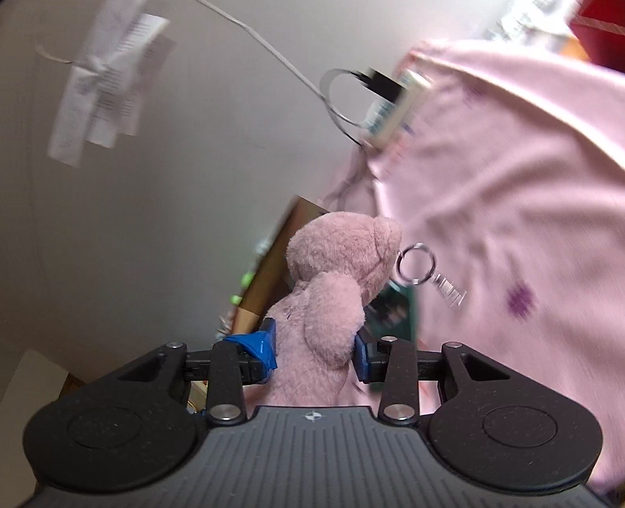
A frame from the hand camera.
<question>Estimate how far from the lens pixel <488, 231> is. Answer in cm.</question>
<answer>21.7 centimeters</answer>
<question>Pixel <485, 268> is how far from pixel <201, 67> (cm)?</question>
<answer>75.5 centimeters</answer>
<question>How far from the camera would you say pixel <476, 129> is (cm)?</question>
<answer>27.5 centimeters</answer>
<question>Next: depth of pixel <432, 126> minus depth of pixel <485, 268>. Answer in cm.</question>
<answer>17.0 centimeters</answer>
<question>Distance of pixel <201, 67> from the lens (cm)?</question>
<answer>60.8 centimeters</answer>
